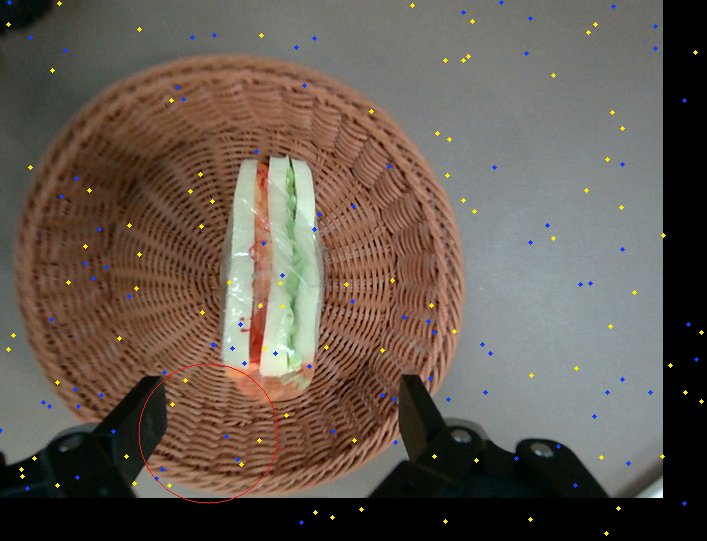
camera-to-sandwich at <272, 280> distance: 212 millimetres
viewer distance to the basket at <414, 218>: 262 millimetres
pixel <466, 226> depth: 305 millimetres
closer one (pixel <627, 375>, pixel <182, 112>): pixel <182, 112>
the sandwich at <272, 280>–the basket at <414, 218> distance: 105 millimetres
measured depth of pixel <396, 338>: 292 millimetres
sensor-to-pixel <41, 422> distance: 342 millimetres
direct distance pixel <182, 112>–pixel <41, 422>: 291 millimetres
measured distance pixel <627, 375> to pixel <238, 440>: 312 millimetres
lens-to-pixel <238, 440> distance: 306 millimetres
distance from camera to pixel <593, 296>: 311 millimetres
